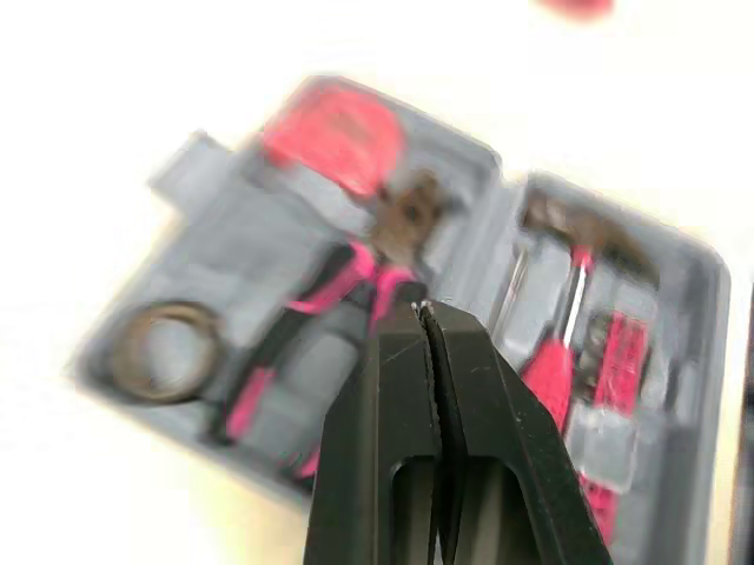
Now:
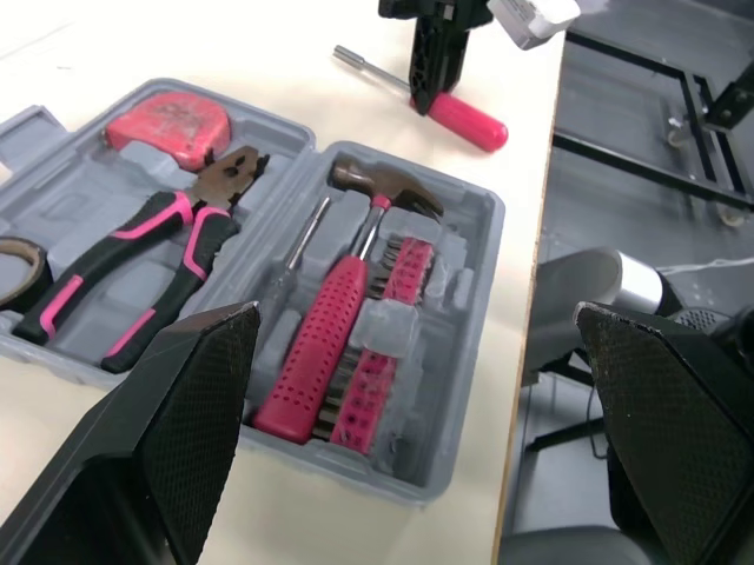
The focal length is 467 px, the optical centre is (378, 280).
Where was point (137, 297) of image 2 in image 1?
[318, 382]
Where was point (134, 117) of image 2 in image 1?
[298, 130]
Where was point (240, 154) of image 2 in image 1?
[419, 187]
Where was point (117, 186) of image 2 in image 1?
[282, 226]
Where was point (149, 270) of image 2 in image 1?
[329, 346]
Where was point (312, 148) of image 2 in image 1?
[500, 179]
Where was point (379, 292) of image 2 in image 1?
[590, 394]
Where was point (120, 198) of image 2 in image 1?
[291, 247]
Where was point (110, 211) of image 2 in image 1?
[280, 265]
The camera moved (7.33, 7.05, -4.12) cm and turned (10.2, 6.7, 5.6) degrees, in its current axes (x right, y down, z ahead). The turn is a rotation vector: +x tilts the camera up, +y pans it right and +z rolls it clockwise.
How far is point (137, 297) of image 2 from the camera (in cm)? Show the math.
In image 1: (318, 382)
Lens distortion: small
Corrected for the turn = (318, 382) rotated by (-10.2, -6.7, -5.6) degrees = (271, 486)
Parallax in y = 486 - 297 = 189 px
Pixels from centre = 486 - 280 = 206 px
Depth = (focal length * move down - pixels from centre * move ahead) / parallax = (467 * 7.05 - 206 * (-4.12)) / 189 = (3292.35 - (-848.72)) / 189 = 4141.07 / 189 = 21.9 cm
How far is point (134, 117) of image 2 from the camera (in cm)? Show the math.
In image 1: (298, 130)
Lens distortion: small
Corrected for the turn = (298, 130) rotated by (-10.2, -6.7, -5.6) degrees = (234, 226)
Parallax in y = 226 - 117 = 109 px
Pixels from centre = 226 - 280 = -54 px
Depth = (focal length * move down - pixels from centre * move ahead) / parallax = (467 * 7.05 - (-54) * (-4.12)) / 109 = (3292.35 - 222.48) / 109 = 3069.87 / 109 = 28.2 cm
